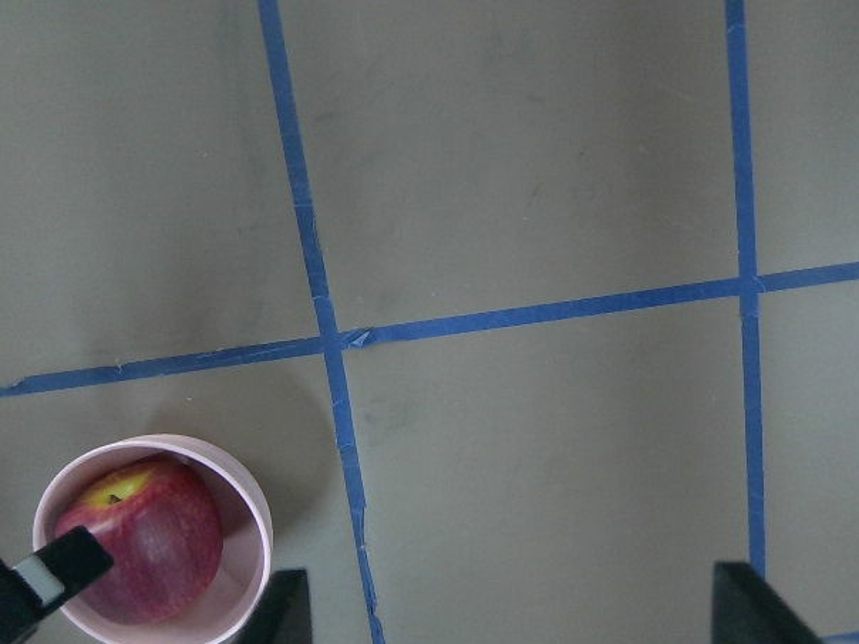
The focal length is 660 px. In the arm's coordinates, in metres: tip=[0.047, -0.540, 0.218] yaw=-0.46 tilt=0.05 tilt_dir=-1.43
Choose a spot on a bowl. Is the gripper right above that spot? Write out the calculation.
Bowl: pixel (216, 614)
Going straight down, the gripper lands at: (471, 390)
Offset right in the image ≈ -0.140 m
Offset up in the image ≈ -0.111 m
Image right, in the arm's axes = (cos(yaw), sin(yaw)) = (cos(-0.46), sin(-0.46)) = (0.896, -0.444)
Image up, in the arm's axes = (-sin(yaw), cos(yaw)) = (0.444, 0.896)
Move = offset right × image right + offset up × image up = -0.140 × (0.896, -0.444) + (-0.111) × (0.444, 0.896) = (-0.175, -0.037) m
New position = tip + move = (0.047, -0.540) + (-0.175, -0.037) = (-0.128, -0.577) m
Length of the move = √((-0.175)² + (-0.037)²) = 0.179 m
Lined up (within 0.02 m)? 0.179 ≥ 0.02, so no
